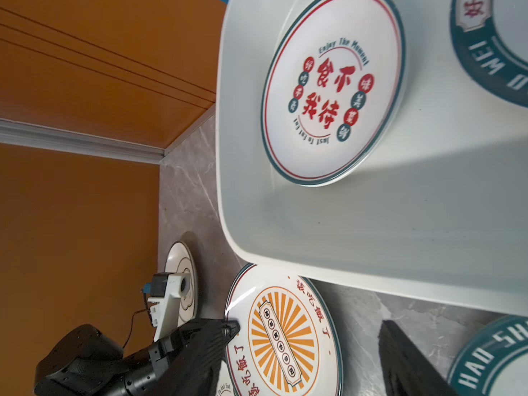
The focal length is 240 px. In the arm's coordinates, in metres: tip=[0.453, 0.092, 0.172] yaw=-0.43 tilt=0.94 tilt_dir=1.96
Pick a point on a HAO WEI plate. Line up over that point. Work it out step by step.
HAO WEI plate: at (333, 85)
Going straight down, the gripper lands at: (377, 297)
Error right in the picture ≈ -0.079 m
Error up in the picture ≈ 0.183 m
Picture right, in the arm's axes = (cos(yaw), sin(yaw)) = (cos(-0.43), sin(-0.43)) = (0.909, -0.417)
Picture up, in the arm's axes = (-sin(yaw), cos(yaw)) = (0.417, 0.909)
Move = error right · picture right + error up · picture up = -0.079 · (0.909, -0.417) + 0.183 · (0.417, 0.909) = (0.004, 0.199) m
Goal = tip + move = (0.453, 0.092) + (0.004, 0.199) = (0.457, 0.291) m
Length of the move = √(0.004² + 0.199²) = 0.199 m
Lined up already (within 0.02 m)? 0.199 ≥ 0.02, so no
